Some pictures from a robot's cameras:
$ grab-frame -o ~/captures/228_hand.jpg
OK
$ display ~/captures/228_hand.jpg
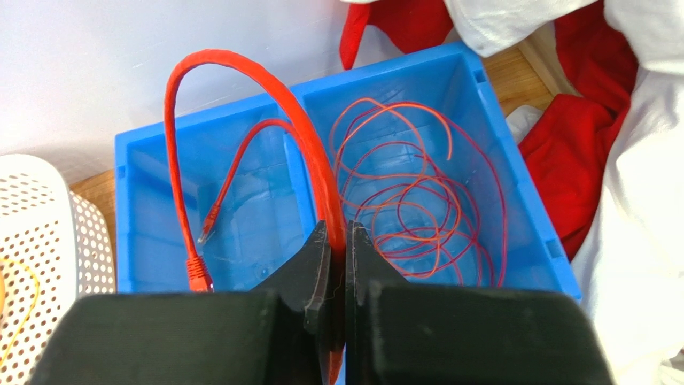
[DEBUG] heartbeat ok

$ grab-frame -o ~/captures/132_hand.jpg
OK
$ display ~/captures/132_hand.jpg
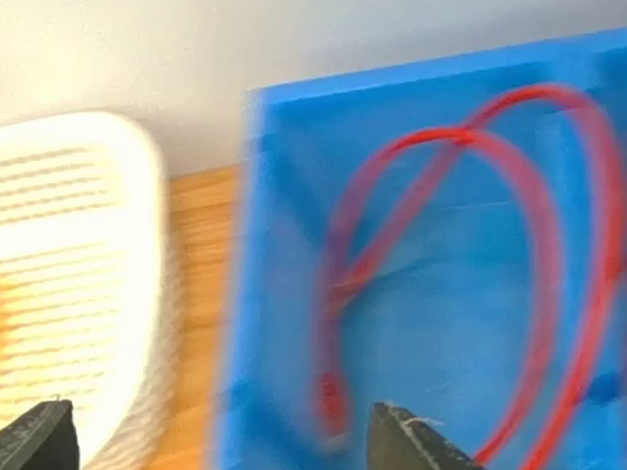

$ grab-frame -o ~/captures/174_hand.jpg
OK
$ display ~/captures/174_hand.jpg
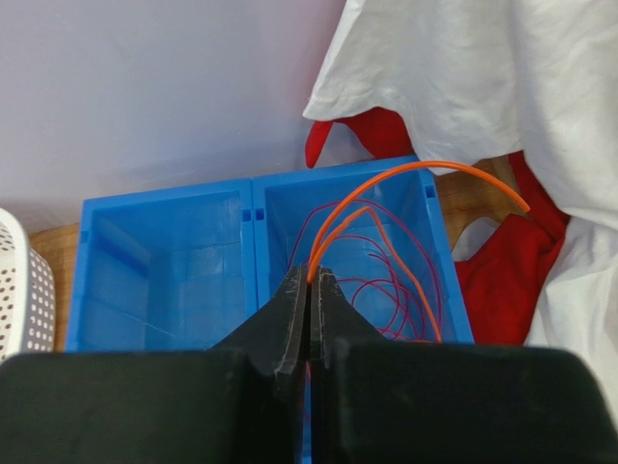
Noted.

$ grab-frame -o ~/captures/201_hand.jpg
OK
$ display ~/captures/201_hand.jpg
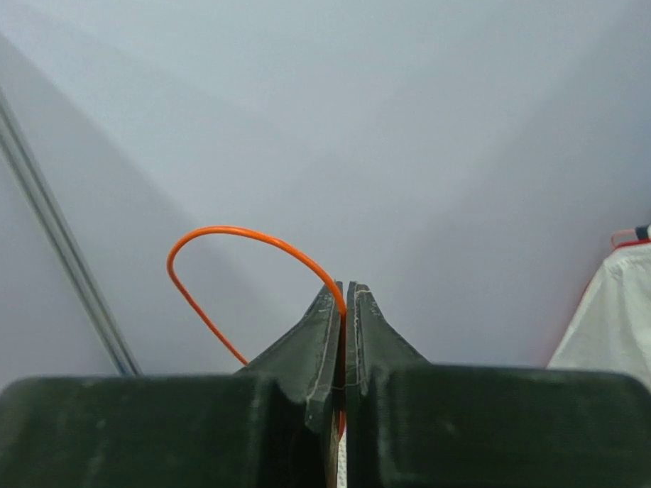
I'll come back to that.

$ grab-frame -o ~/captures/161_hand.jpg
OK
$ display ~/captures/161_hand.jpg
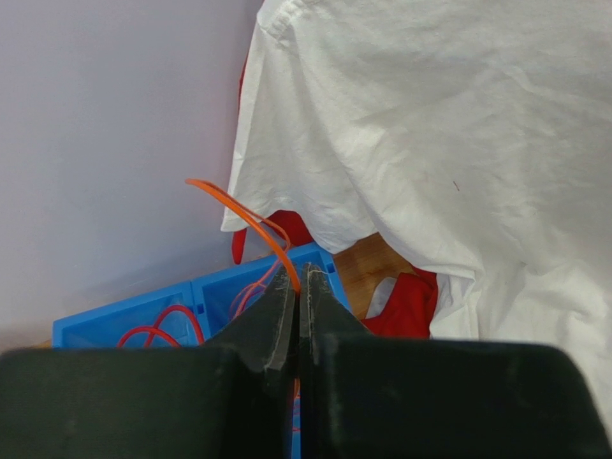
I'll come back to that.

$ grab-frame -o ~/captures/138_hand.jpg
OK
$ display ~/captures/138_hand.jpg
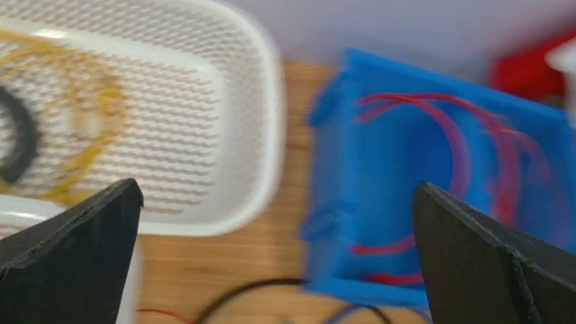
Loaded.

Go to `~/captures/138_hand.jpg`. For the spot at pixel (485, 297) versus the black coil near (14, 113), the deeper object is the black coil near (14, 113).
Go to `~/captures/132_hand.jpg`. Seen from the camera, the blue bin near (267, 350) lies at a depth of 41.1 centimetres.
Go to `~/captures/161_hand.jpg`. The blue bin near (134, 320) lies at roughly 44.9 centimetres from the camera.
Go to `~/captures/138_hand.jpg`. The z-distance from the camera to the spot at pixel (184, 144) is 49.8 centimetres.
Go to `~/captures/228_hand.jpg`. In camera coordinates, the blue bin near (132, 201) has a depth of 27.3 centimetres.
